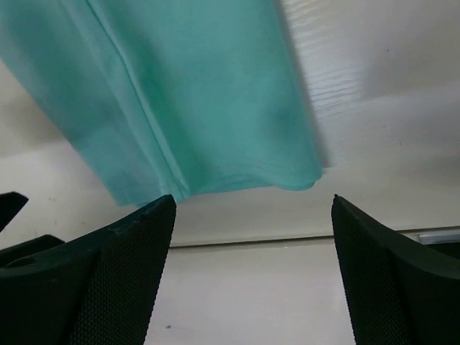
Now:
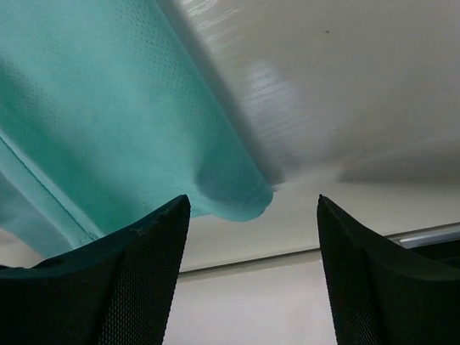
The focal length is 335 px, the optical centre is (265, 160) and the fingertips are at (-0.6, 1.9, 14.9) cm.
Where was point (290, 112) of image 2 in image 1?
[350, 107]
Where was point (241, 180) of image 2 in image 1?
[301, 155]
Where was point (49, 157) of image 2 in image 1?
[162, 112]
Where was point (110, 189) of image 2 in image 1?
[196, 149]
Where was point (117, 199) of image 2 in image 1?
[199, 158]
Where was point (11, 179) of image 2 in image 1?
[131, 123]
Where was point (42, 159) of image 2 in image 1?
[158, 112]
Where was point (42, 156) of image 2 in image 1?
[158, 110]
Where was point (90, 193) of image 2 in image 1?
[183, 147]
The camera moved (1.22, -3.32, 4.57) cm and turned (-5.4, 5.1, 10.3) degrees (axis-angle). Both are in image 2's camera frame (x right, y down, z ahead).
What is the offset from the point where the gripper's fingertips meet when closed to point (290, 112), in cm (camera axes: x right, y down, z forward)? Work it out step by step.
Match in image 1: (350, 107)
Lens distortion: small
Without the rotation = (350, 107) rotated by (5.4, -5.1, -10.3) degrees = (307, 64)
Parallax in y = 64 - 112 = -48 px
Pixels from centre = 64 - 160 = -96 px
Depth = (focal length * move down - pixels from centre * move ahead) / parallax = (335 * (-3.32) - (-96) * 4.57) / (-48) = (-1112.2 - (-438.72)) / (-48) = -673.48 / (-48) = 14.0 cm
Right of the camera = (x - centre x) * depth / focal length = (290 - 265) * 14.0 / 335 = 1.0 cm
Down from the camera = (y - centre y) * depth / focal length = (112 - 160) * 14.0 / 335 = -2.0 cm
Offset = (right, down, depth) - fingertips = (1.0, -2.0, 14.0) - (-0.6, 1.9, 14.9) = (1.6, -3.9, -0.9) cm
Would the fingertips close on that exact spot? no
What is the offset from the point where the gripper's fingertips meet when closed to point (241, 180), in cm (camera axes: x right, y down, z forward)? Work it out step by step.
Match in image 1: (301, 155)
Lens distortion: small
Without the rotation = (301, 155) rotated by (5.4, -5.1, -10.3) degrees = (267, 120)
Parallax in y = 120 - 180 = -60 px
Pixels from centre = 120 - 160 = -40 px
Depth = (focal length * move down - pixels from centre * move ahead) / parallax = (335 * (-3.32) - (-40) * 4.57) / (-60) = (-1112.2 - (-182.8)) / (-60) = -929.4 / (-60) = 15.5 cm
Right of the camera = (x - centre x) * depth / focal length = (241 - 265) * 15.5 / 335 = -1.1 cm
Down from the camera = (y - centre y) * depth / focal length = (180 - 160) * 15.5 / 335 = 0.9 cm
Offset = (right, down, depth) - fingertips = (-1.1, 0.9, 15.5) - (-0.6, 1.9, 14.9) = (-0.5, -1.0, 0.6) cm
Would the fingertips close on that exact spot? maybe
